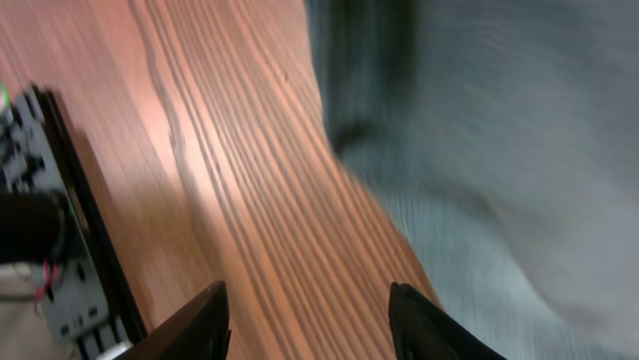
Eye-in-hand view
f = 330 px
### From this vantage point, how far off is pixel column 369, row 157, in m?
Pixel column 369, row 157 sits about 0.236 meters away.

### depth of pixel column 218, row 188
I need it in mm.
That's 270 millimeters.

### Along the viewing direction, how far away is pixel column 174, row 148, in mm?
I'd estimate 286 millimeters.

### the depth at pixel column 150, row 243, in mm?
Estimated at 286 millimeters.

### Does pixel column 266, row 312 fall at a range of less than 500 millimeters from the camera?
yep

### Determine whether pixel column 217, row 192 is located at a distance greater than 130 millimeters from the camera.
yep

